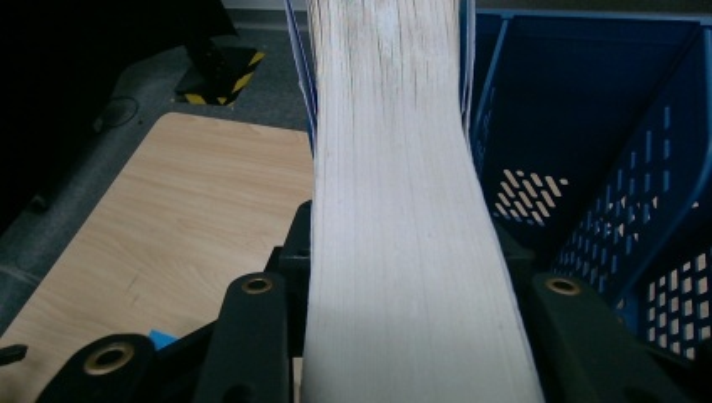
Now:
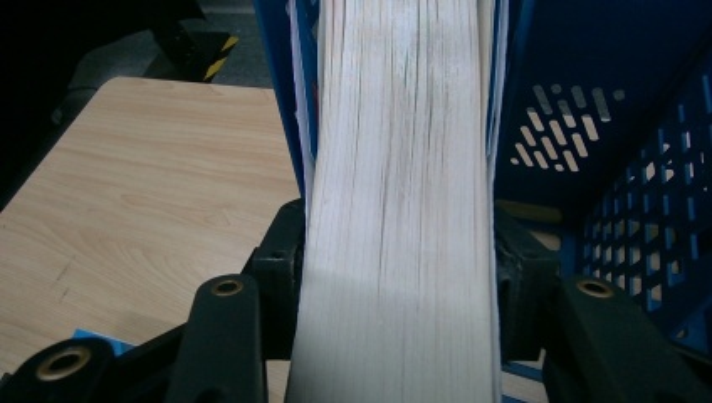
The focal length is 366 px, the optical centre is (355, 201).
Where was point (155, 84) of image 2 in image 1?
[202, 121]
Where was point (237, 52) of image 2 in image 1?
[263, 68]
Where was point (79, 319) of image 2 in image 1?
[148, 321]
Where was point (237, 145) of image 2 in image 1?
[273, 180]
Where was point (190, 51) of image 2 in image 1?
[220, 65]
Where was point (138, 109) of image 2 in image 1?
[189, 144]
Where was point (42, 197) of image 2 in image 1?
[112, 217]
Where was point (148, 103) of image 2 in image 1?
[197, 138]
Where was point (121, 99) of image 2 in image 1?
[174, 134]
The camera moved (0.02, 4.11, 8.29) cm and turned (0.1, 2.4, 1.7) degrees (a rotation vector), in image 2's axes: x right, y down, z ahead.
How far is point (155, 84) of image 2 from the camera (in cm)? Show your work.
Match in image 1: (202, 121)
Lens distortion: small
Corrected for the turn = (202, 121) rotated by (-0.1, -2.4, -1.7) degrees = (181, 125)
Parallax in y = 125 - 84 = 41 px
Pixels from centre = 125 - 201 = -76 px
Depth = (focal length * move down - pixels from centre * move ahead) / parallax = (366 * 4.11 - (-76) * 8.29) / 41 = (1504.26 - (-630.04)) / 41 = 2134.3 / 41 = 52.1 cm
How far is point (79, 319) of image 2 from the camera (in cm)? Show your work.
Match in image 1: (148, 321)
Lens distortion: small
Corrected for the turn = (148, 321) rotated by (-0.1, -2.4, -1.7) degrees = (131, 331)
Parallax in x = 131 - 79 = 52 px
Pixels from centre = 131 - 355 = -224 px
Depth = (focal length * move right - pixels from centre * move ahead) / parallax = (366 * 0.02 - (-224) * 8.29) / 52 = (7.32 - (-1856.96)) / 52 = 1864.28 / 52 = 35.9 cm
